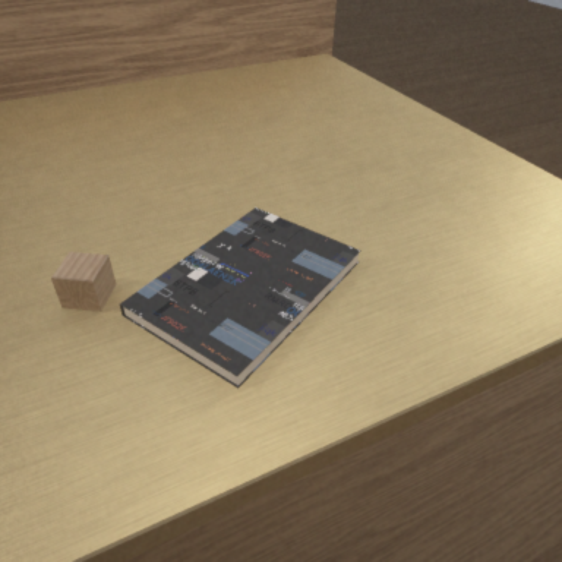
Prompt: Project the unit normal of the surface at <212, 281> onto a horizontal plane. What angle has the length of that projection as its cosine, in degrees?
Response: 90°

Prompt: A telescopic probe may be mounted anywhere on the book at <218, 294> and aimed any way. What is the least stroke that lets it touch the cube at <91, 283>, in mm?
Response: 21 mm

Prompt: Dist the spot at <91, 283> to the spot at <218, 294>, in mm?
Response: 116 mm

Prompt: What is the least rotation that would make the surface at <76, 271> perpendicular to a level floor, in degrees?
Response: 89°

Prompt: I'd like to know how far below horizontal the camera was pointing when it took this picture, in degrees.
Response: 41°

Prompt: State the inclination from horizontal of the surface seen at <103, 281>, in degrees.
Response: 89°

